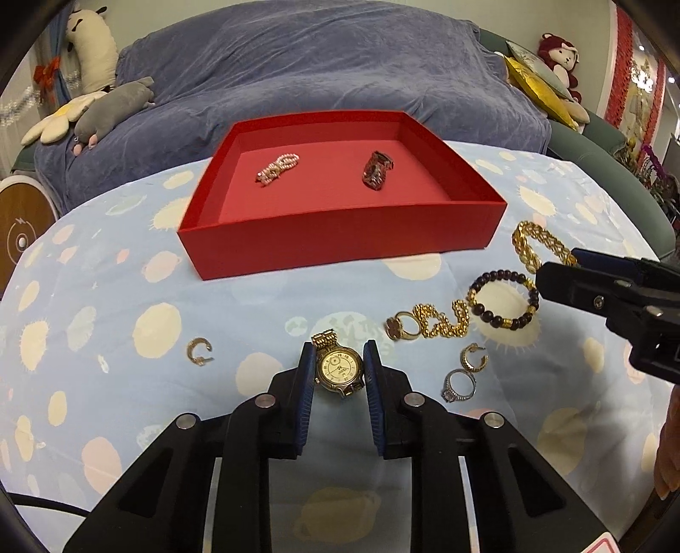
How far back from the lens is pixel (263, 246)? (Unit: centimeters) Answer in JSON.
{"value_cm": 16.6}
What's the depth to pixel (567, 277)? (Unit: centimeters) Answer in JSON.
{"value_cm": 8.7}
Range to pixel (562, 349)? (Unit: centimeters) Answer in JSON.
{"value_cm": 14.5}
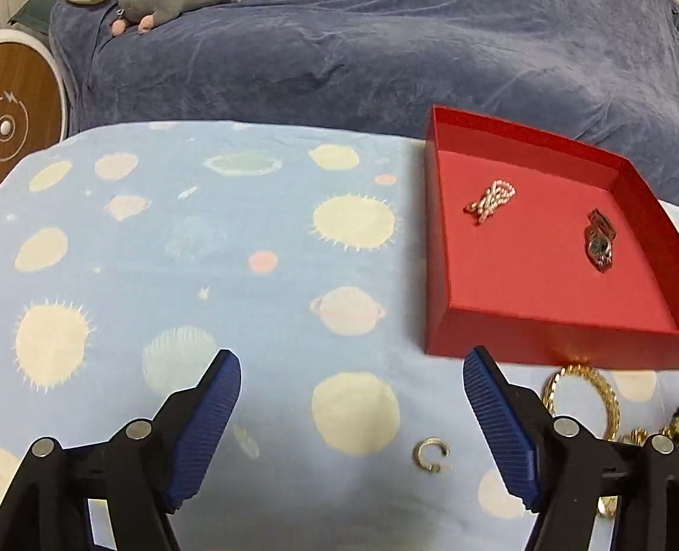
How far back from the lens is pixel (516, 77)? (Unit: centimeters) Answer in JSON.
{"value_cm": 66.5}
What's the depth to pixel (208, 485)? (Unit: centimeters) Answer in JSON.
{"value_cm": 14.7}
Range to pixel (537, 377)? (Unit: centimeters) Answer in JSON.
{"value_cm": 19.2}
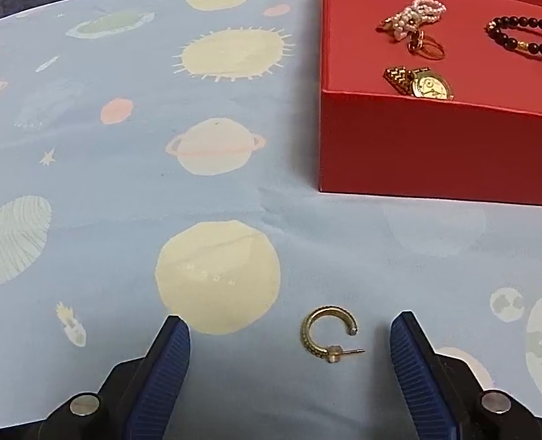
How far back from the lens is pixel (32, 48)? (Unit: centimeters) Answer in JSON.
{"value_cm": 27.2}
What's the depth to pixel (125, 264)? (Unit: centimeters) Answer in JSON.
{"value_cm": 14.9}
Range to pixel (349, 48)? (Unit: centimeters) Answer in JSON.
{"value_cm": 22.5}
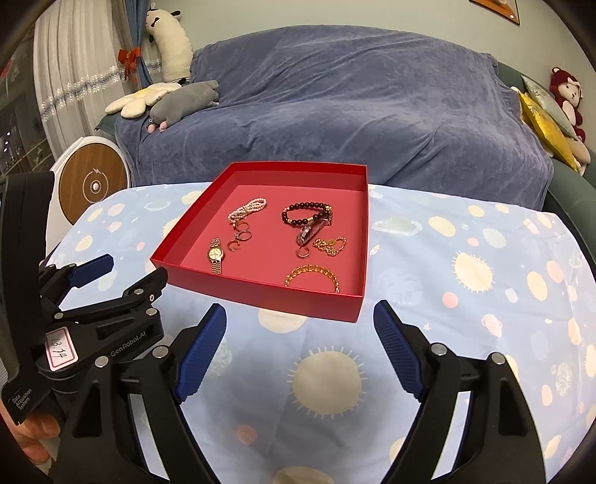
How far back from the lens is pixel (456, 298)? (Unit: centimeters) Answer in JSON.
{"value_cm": 21.3}
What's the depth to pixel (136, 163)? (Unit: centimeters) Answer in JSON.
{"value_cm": 97.9}
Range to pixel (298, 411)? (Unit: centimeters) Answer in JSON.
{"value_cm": 15.5}
